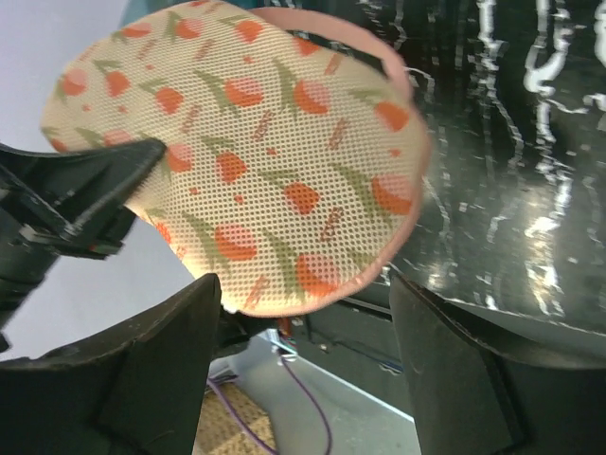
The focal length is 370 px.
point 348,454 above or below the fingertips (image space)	below
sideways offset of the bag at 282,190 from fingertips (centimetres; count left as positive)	+1.3
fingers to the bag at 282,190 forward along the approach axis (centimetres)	9.0
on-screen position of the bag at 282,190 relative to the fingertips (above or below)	above
